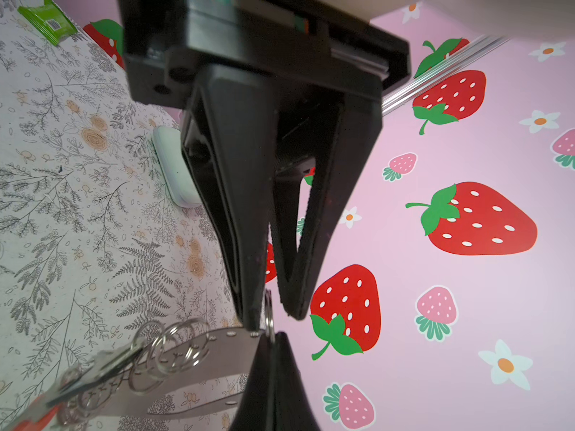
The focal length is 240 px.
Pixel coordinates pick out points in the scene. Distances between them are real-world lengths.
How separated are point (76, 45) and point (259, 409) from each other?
63.4cm

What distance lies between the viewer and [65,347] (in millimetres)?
239

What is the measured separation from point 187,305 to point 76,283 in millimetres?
169

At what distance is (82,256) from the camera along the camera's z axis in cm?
28.9

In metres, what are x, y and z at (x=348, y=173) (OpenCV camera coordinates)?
(0.021, -0.014, 0.085)

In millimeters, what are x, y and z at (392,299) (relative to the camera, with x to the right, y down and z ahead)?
(224, 169, 536)

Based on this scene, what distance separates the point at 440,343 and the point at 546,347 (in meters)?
0.140

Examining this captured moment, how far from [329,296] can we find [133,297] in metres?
0.427

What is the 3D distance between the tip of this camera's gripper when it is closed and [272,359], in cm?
1.8

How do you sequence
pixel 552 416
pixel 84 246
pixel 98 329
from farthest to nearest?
1. pixel 552 416
2. pixel 84 246
3. pixel 98 329

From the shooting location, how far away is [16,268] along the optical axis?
0.229 metres

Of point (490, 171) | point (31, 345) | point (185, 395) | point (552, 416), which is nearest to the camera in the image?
point (31, 345)

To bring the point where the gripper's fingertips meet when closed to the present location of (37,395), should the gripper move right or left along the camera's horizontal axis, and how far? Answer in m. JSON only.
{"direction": "left", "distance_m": 0.221}

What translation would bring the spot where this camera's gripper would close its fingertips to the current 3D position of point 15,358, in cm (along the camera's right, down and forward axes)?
(-23.9, 7.3, 11.0)

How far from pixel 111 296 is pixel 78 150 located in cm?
21.3

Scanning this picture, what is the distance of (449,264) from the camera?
1.699 feet

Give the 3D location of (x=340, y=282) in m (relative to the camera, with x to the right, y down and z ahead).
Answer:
(0.128, 0.155, 0.608)

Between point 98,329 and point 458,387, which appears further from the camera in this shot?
point 458,387

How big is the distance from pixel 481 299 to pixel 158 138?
692 mm

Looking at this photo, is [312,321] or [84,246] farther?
[312,321]

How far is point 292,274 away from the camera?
3.95 inches

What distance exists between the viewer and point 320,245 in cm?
8.9

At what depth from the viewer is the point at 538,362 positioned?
1.310 feet

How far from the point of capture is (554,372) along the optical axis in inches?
15.24

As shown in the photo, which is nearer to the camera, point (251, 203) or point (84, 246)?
point (251, 203)

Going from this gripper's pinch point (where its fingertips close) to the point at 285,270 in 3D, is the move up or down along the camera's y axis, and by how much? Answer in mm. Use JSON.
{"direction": "up", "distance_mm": 25}

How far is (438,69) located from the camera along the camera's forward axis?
734 millimetres
